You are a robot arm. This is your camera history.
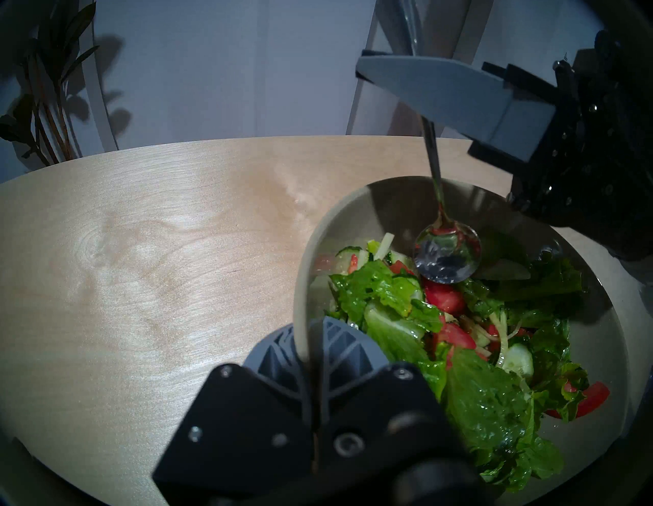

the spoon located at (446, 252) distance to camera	0.161 meters
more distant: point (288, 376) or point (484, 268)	Point (484, 268)
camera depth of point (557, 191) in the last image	0.098 meters
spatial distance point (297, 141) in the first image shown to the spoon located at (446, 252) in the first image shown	0.298 meters
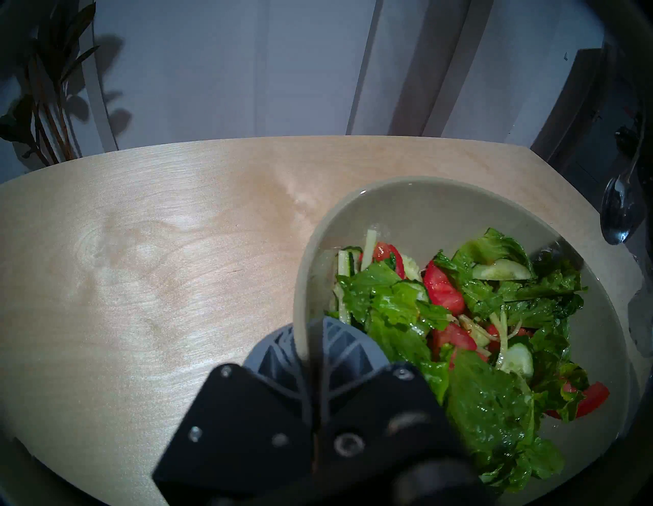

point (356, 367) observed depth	0.081 meters
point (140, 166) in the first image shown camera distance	0.281 meters
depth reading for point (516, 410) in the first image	0.095 meters
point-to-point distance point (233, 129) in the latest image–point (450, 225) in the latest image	1.511 meters
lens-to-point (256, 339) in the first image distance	0.177 meters
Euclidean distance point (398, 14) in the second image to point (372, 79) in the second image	0.404 meters
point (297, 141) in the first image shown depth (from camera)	0.374 meters
